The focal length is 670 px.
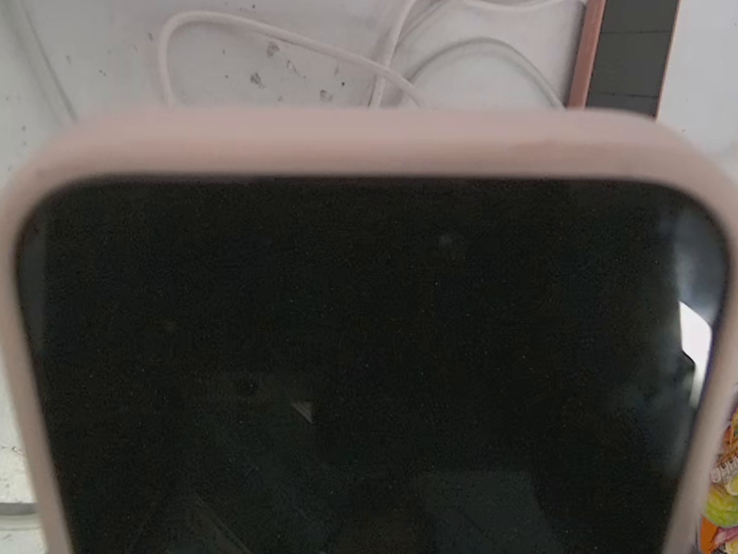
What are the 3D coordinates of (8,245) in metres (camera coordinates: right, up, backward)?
(-0.033, 0.003, -0.060)

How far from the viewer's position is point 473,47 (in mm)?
323

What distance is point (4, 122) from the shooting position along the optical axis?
0.210 meters

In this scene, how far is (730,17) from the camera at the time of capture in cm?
45.7

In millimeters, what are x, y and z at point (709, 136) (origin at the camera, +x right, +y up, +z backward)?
(237, 94, -476)

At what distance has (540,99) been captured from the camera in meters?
0.362

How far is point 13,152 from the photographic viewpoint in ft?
0.700

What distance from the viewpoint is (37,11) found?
0.206 metres

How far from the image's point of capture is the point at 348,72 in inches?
11.17

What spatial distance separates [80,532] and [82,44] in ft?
0.605

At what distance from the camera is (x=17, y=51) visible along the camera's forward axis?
206mm

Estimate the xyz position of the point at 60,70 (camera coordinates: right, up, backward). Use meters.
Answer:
(-0.103, 0.065, -0.215)

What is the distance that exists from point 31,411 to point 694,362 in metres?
0.066

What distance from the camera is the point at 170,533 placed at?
8.0 cm
